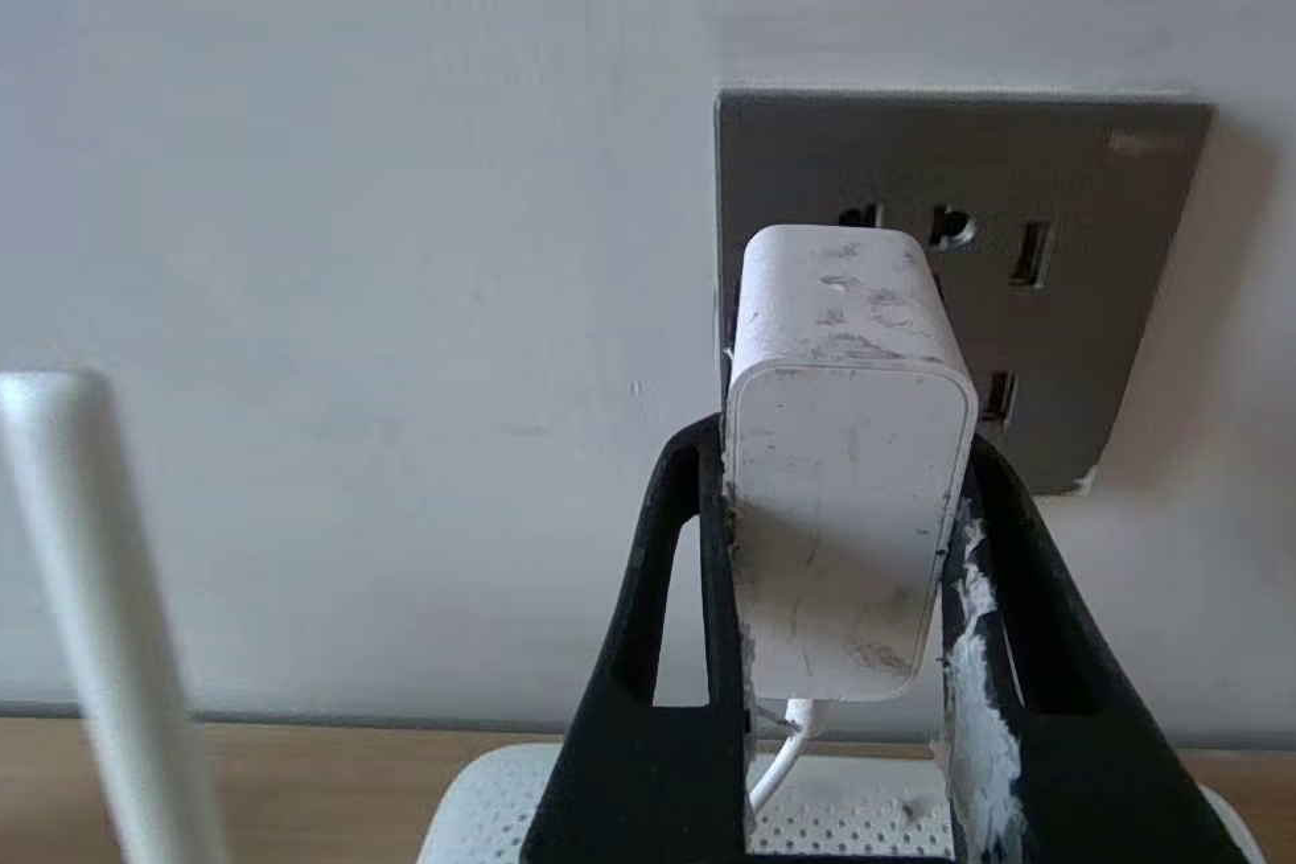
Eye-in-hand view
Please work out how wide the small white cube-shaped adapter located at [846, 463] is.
3.1 centimetres
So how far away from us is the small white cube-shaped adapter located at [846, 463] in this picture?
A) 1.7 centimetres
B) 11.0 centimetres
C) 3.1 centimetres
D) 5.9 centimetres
B
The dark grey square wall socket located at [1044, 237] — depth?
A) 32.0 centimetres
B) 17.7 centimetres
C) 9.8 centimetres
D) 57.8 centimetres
B
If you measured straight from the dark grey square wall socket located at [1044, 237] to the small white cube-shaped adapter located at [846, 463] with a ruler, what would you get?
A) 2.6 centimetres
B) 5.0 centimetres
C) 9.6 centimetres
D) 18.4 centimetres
C
